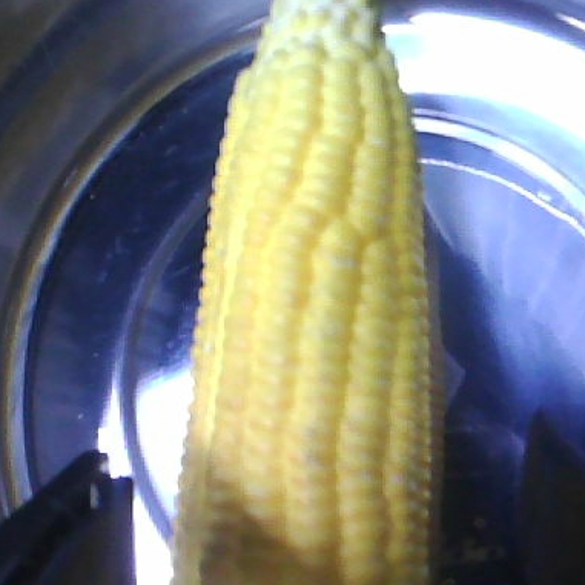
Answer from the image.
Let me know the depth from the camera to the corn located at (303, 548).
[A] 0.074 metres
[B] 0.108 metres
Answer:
[B]
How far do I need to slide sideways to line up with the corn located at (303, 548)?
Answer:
Left 0.003 metres
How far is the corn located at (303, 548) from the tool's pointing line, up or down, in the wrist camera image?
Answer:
Down 0.001 metres
